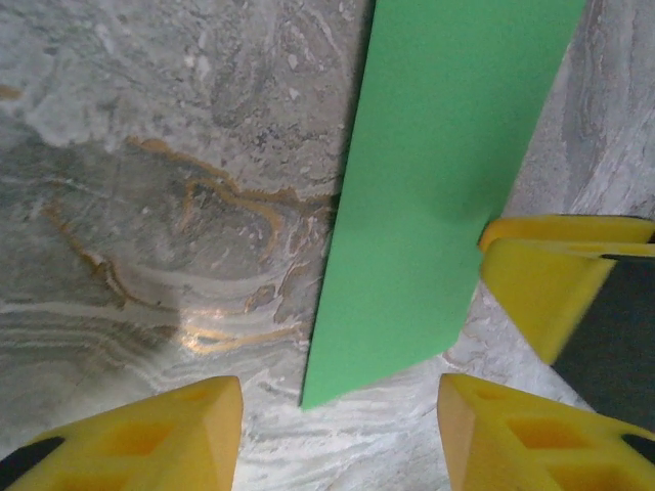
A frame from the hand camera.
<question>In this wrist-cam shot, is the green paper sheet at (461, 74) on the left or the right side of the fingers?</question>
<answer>right</answer>
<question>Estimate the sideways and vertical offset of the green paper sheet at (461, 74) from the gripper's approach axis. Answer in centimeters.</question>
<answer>right: 3.9 / up: 6.6</answer>
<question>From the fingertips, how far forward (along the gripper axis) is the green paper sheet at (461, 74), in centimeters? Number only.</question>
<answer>7.1</answer>
